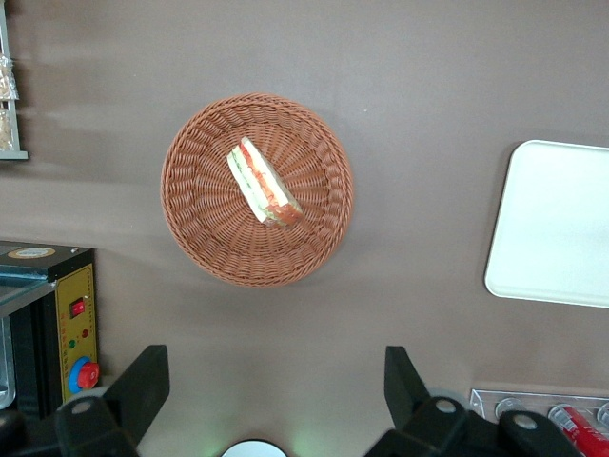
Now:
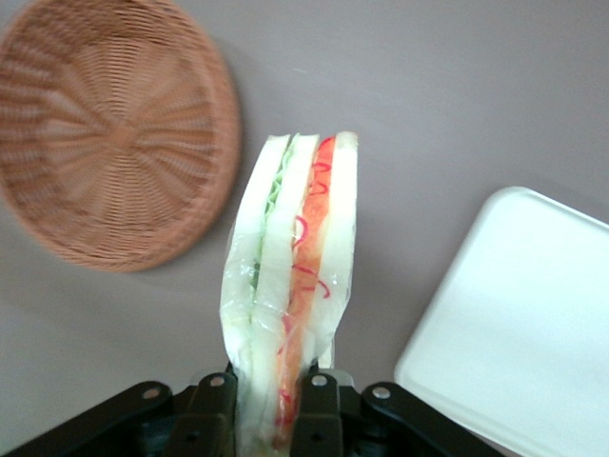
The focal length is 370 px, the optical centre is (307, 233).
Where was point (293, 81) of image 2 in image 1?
[363, 118]
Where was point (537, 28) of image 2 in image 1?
[510, 39]
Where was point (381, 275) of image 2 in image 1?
[457, 226]
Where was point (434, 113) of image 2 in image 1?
[462, 111]
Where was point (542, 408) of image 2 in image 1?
[583, 274]
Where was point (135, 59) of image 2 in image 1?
[252, 137]
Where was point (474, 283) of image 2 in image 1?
[518, 210]
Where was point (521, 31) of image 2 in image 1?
[502, 44]
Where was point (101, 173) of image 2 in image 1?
[248, 222]
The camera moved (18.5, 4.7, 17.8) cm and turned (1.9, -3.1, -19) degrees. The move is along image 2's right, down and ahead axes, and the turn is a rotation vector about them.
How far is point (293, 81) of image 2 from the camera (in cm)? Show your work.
In image 1: (363, 118)
Lens distortion: small
Corrected for the turn = (363, 118) rotated by (-1.9, 3.1, 19) degrees = (415, 158)
Shift in x = 415 - 293 = 122 px
Pixels from centre = 415 - 307 = 108 px
Depth = (focal length * move right - pixels from centre * move ahead) / shift = (370 * 18.5 - 108 * 17.8) / 122 = (6845 - 1922.4) / 122 = 4922.6 / 122 = 40.3 cm
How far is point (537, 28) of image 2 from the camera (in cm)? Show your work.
In image 1: (510, 39)
Lens distortion: small
Corrected for the turn = (510, 39) rotated by (-1.9, 3.1, 19) degrees = (586, 129)
Shift in y = 129 - 28 = 101 px
Pixels from centre = 129 - 233 = -104 px
Depth = (focal length * move down - pixels from centre * move ahead) / shift = (370 * 4.7 - (-104) * 17.8) / 101 = (1739 - (-1851.2)) / 101 = 3590.2 / 101 = 35.5 cm
